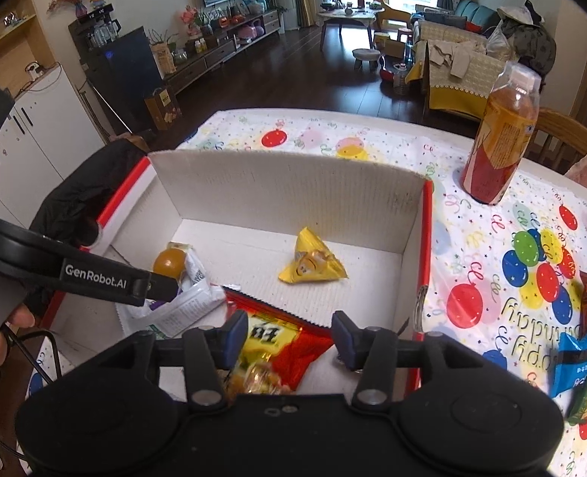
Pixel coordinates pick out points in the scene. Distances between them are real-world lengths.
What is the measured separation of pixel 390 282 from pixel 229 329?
19.6cm

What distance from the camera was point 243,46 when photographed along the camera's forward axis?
8.796 feet

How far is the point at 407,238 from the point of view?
25.4 cm

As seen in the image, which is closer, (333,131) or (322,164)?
(322,164)

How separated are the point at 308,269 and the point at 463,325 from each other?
16.2 cm

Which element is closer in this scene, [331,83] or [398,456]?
[398,456]

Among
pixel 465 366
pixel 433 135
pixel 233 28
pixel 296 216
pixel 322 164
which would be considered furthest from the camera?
pixel 233 28

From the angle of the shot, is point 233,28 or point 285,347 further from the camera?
point 233,28

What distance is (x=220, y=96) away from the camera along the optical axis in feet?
7.189

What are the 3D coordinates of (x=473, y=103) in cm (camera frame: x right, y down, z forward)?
(113.3, -86.4, 135.6)

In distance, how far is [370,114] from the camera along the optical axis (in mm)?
1757

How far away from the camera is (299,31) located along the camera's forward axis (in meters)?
3.438

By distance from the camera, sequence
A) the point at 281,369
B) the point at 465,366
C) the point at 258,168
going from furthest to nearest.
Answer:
the point at 258,168 → the point at 281,369 → the point at 465,366

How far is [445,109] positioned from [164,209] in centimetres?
183.3

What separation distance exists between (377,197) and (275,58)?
10.321 ft

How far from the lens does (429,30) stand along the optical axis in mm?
1610

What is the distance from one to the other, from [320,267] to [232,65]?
3186mm

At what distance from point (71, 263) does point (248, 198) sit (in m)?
0.201

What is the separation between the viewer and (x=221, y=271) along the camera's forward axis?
0.293 m

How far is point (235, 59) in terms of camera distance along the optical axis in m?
2.791

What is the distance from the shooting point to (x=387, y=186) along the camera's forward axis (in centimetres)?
21.5

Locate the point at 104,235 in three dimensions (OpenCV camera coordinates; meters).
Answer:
(-0.177, -0.005, 0.221)

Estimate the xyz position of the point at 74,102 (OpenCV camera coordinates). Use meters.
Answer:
(-1.363, -0.876, 1.202)
